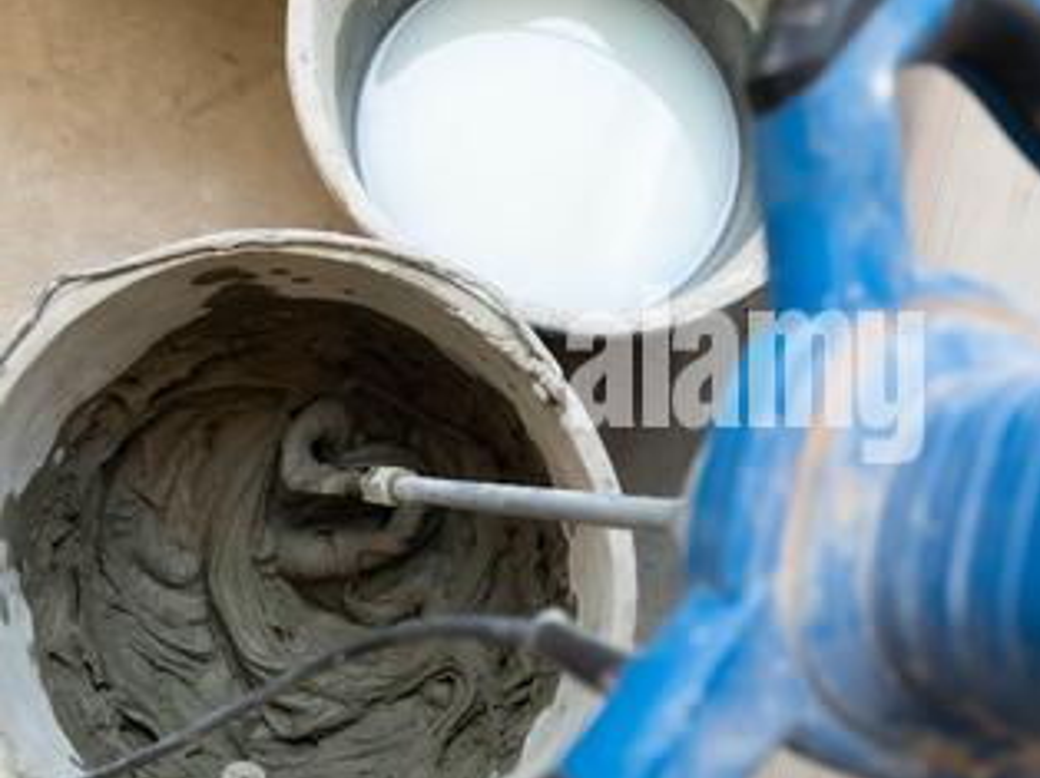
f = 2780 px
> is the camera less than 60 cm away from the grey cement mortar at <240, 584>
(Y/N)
N
